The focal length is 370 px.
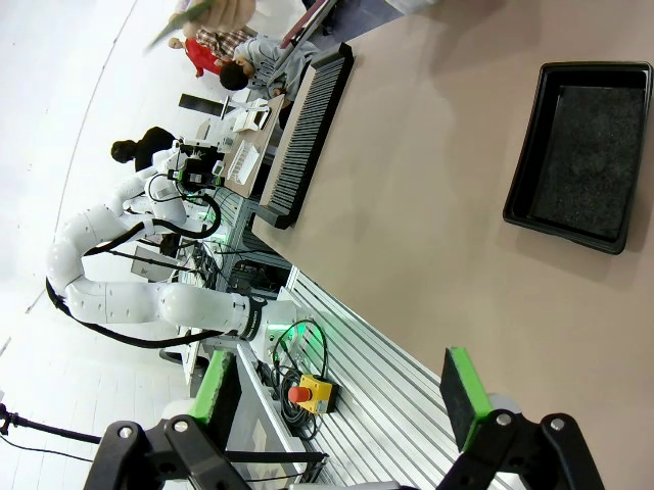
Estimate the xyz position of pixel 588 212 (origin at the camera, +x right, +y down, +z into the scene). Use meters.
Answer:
(0.240, -0.037, 0.279)

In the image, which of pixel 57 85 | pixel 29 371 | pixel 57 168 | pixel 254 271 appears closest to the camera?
pixel 254 271

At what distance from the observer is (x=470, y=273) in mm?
401

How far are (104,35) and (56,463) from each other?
5.042 m

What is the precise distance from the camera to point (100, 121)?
162.31 inches

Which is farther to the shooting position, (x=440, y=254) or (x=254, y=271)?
(x=254, y=271)

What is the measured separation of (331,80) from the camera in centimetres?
83.5

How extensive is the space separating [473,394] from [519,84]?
419mm

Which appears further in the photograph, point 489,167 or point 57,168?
point 57,168

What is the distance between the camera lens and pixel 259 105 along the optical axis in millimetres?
2089

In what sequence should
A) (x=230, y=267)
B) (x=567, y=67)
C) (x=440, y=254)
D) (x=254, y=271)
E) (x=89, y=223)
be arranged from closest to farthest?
(x=567, y=67), (x=440, y=254), (x=89, y=223), (x=230, y=267), (x=254, y=271)

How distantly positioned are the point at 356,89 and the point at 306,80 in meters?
0.388

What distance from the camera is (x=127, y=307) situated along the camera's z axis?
0.823 meters

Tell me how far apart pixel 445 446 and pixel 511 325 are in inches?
12.18

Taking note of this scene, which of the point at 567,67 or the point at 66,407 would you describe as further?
the point at 66,407

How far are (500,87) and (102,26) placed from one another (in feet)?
17.763

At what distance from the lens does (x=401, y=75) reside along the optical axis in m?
0.623

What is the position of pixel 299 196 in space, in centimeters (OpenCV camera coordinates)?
(-6.8, -13.2, 85.0)

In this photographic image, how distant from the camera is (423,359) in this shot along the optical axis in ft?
1.400

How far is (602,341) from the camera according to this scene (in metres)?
0.247

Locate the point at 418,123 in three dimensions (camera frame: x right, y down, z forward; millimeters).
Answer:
(142, -207, 547)

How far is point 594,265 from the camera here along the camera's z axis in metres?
0.271

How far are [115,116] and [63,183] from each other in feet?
3.913
